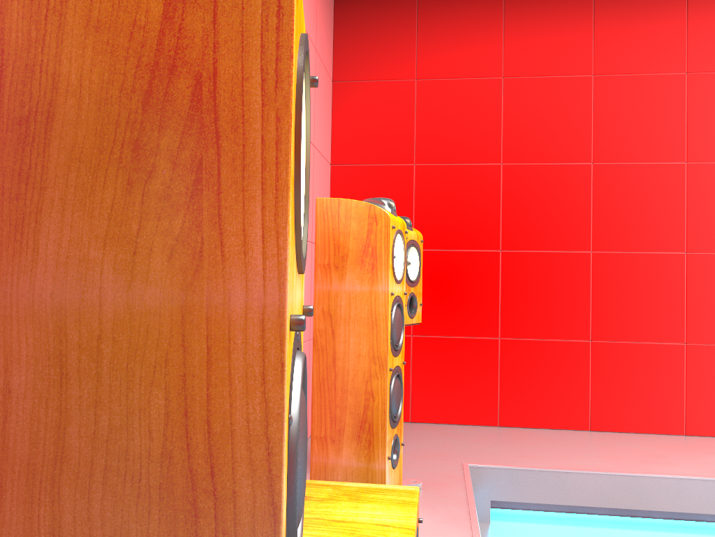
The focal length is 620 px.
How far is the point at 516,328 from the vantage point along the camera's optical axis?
3.52 meters

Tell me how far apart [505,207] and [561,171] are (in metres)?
0.37

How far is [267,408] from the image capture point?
33 centimetres

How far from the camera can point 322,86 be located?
3387 millimetres

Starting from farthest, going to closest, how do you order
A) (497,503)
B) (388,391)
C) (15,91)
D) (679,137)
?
1. (679,137)
2. (497,503)
3. (388,391)
4. (15,91)

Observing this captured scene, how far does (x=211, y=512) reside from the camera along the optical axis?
32cm

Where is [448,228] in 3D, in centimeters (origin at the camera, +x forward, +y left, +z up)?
(359, -53, 23)

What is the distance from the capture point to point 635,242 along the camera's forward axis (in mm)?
3450

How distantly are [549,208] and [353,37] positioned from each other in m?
1.53

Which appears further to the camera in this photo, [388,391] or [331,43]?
[331,43]

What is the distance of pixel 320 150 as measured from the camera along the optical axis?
3375 mm

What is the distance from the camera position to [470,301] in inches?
140

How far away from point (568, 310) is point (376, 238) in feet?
6.83

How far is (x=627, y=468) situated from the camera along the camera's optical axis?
275cm

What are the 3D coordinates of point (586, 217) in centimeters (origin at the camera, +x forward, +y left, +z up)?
(349, -129, 29)

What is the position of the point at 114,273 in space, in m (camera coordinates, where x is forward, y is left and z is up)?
(0.33, 0.13, 0.00)

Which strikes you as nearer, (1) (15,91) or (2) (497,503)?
(1) (15,91)

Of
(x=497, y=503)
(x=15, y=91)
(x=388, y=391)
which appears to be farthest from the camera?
(x=497, y=503)

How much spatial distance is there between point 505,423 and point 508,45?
2.17m

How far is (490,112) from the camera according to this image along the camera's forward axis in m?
3.58

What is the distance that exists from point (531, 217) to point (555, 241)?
191 mm

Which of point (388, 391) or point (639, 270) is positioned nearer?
point (388, 391)

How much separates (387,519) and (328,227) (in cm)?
90
